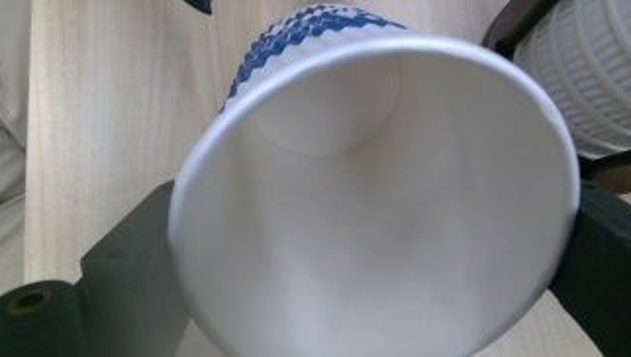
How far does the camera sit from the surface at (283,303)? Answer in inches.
3.8 in
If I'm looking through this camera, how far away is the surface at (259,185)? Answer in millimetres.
128 mm
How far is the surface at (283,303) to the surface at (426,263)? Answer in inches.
1.4 in
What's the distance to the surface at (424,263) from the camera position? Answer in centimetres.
10.2 cm
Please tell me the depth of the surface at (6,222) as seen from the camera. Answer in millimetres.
271 mm
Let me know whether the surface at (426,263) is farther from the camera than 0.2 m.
no
